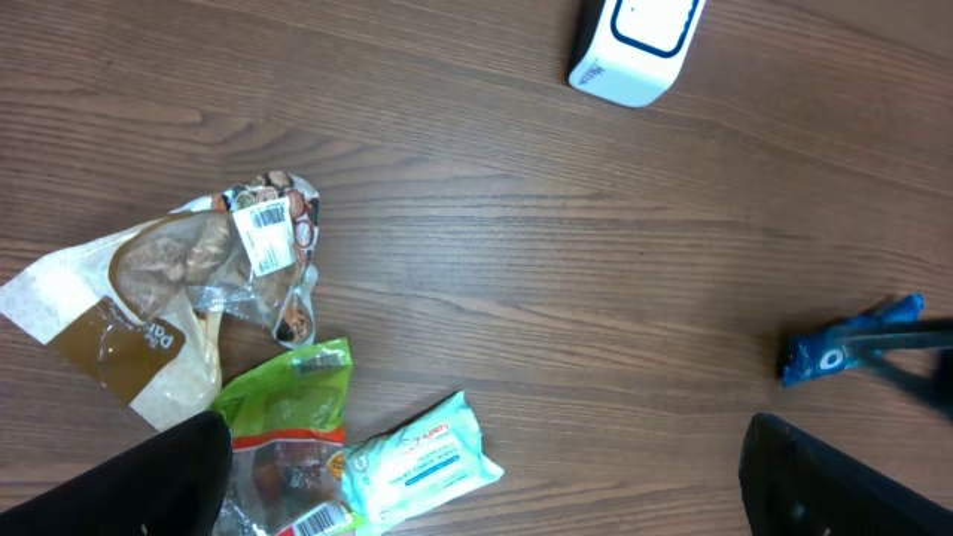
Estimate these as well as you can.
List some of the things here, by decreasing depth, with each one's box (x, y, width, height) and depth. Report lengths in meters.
white plastic box: [569, 0, 135, 107]; 0.421 m
green plastic snack bag: [211, 339, 149, 197]; 0.369 m
brown paper nut bag: [0, 171, 319, 259]; 0.293 m

